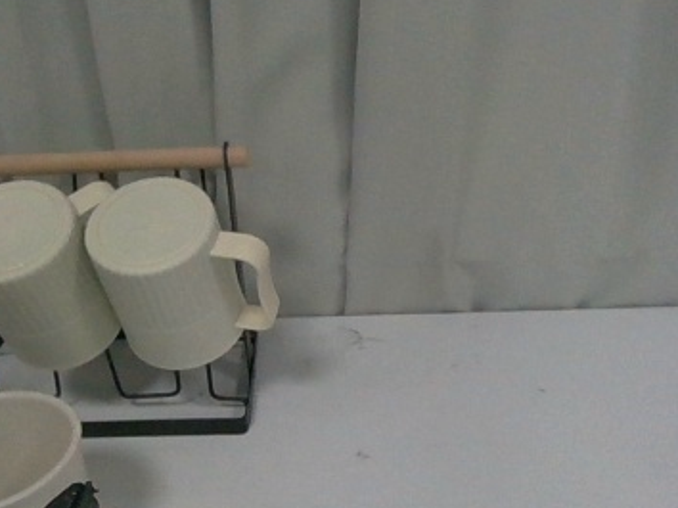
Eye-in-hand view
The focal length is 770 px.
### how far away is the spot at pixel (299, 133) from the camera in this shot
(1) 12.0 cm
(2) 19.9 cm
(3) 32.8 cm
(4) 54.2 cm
4

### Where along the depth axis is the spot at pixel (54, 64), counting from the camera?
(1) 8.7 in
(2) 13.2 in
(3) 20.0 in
3

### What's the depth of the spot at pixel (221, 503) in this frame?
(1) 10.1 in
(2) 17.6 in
2

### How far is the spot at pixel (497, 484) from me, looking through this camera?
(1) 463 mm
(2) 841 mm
1

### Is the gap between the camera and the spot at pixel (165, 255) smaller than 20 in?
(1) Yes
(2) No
1

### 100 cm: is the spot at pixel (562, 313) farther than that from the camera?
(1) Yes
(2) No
2

